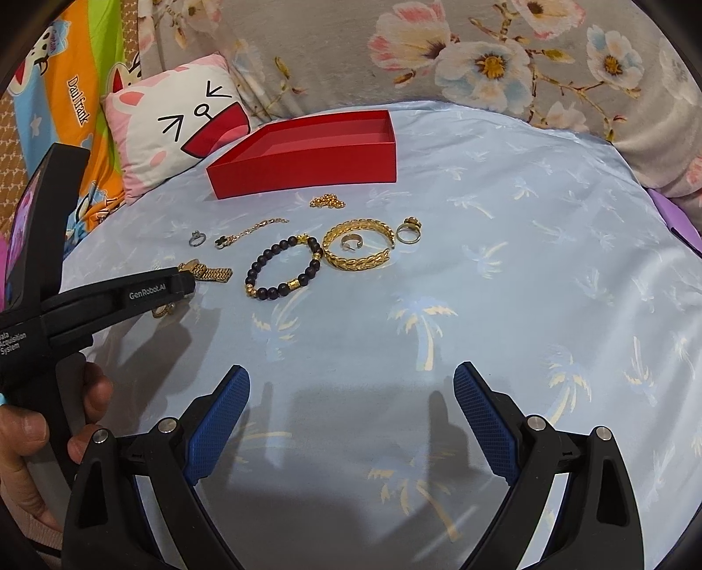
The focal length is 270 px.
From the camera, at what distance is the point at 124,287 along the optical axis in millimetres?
97

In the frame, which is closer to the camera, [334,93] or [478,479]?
[478,479]

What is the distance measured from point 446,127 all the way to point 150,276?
20.14 inches

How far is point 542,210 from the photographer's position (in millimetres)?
238

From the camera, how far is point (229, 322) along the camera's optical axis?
175mm

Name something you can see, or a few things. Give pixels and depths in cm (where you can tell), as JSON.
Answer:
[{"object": "blue palm-print sheet", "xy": [505, 285], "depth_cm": 17.2}, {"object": "bead bracelet", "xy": [283, 268]}]

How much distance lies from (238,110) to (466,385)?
70.9cm

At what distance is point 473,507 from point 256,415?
0.388 ft

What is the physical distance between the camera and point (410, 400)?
12.9cm

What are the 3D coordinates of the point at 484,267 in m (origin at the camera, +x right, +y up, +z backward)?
(0.099, 0.021, -0.187)

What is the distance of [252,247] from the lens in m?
0.232

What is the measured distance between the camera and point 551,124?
0.411 m

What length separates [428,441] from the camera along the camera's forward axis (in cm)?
11.2

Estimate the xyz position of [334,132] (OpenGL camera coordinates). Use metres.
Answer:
(-0.034, 0.313, -0.455)

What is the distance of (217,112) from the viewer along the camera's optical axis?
1.528 ft

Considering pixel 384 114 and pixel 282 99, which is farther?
pixel 282 99

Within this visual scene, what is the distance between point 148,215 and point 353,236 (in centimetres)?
36.4

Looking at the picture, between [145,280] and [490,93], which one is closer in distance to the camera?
[145,280]
